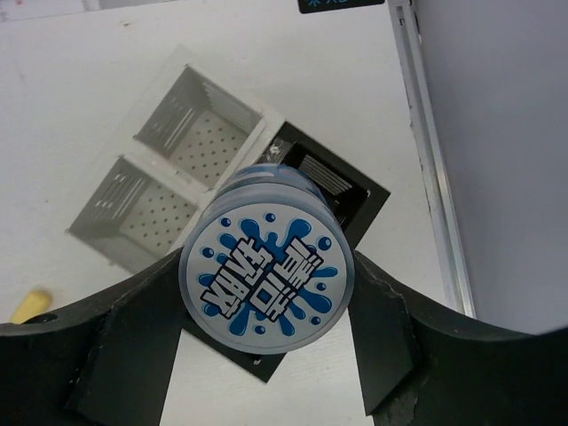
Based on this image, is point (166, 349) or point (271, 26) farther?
point (271, 26)

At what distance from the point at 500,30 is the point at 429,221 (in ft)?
0.703

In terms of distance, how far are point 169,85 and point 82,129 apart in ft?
0.605

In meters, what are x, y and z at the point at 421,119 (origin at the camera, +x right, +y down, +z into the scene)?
(0.176, -0.127, 0.446)

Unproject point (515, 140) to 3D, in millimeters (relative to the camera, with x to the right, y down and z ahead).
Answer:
(239, -80, 356)

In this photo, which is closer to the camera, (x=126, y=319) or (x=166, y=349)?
(x=126, y=319)

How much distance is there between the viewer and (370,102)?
429mm

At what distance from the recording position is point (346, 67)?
42.9 cm

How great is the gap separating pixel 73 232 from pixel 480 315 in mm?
474

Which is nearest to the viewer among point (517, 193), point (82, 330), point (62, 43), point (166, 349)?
point (82, 330)

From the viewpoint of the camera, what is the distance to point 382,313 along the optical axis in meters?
0.092

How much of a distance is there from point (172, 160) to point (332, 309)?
1.008ft

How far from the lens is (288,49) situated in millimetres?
424

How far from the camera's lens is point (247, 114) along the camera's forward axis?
309mm

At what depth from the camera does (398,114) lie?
1.416ft

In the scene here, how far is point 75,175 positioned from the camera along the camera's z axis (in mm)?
398

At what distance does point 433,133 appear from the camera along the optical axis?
45.4cm
